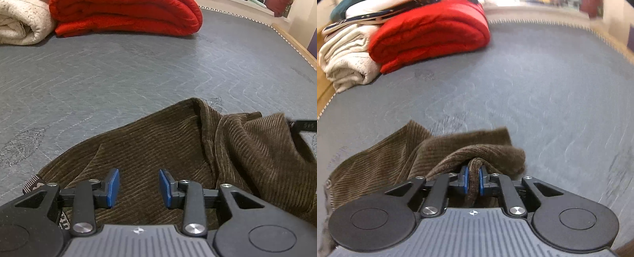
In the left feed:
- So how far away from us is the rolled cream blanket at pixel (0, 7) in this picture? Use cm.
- 39.2 cm.
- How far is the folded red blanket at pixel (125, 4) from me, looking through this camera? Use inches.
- 21.7 in.
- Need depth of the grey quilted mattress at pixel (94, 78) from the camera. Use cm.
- 47.4 cm.
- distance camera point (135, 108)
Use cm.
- 42.5 cm.
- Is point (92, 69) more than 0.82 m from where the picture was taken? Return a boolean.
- False
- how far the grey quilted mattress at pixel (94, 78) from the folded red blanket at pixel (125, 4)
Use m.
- 0.313 m.
